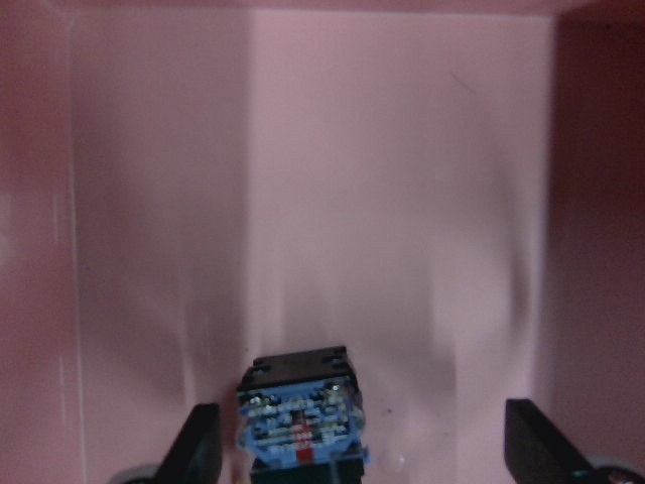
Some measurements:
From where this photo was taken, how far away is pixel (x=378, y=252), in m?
0.157 m.
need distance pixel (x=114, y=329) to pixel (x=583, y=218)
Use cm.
16.2 cm.
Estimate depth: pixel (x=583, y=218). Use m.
0.155 m.
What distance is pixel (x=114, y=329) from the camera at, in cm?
16.0 cm.
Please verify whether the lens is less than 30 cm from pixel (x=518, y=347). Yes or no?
Yes.
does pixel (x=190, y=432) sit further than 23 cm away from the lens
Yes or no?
No.
